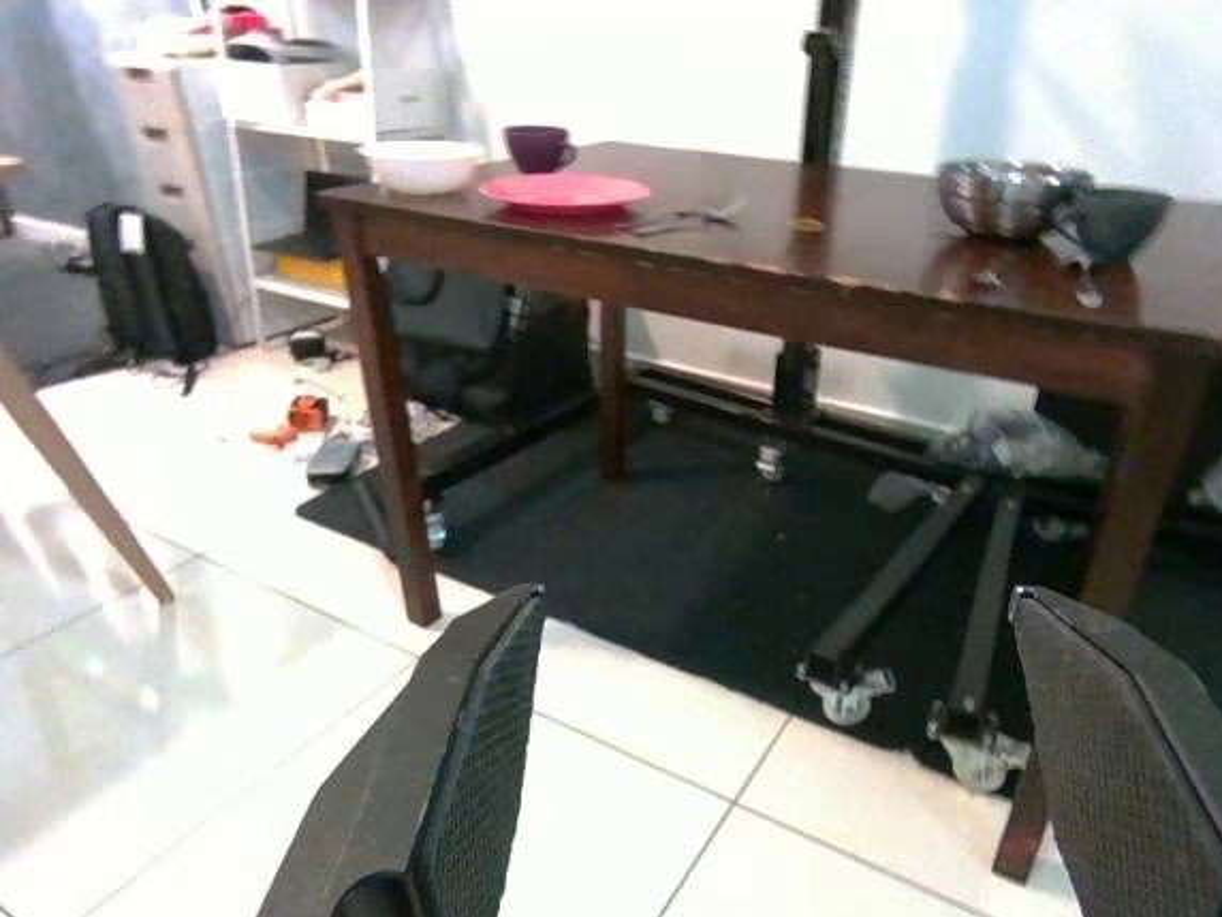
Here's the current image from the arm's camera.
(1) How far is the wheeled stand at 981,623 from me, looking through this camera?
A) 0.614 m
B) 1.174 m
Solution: B
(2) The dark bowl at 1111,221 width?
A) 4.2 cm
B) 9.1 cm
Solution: B
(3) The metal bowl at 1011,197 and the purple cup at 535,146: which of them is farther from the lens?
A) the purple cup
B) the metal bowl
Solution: A
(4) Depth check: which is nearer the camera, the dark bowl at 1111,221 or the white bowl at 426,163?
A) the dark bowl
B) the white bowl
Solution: A
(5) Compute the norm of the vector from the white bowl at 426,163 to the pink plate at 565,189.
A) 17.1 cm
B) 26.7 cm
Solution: A
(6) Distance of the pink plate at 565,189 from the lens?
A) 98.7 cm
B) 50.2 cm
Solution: A
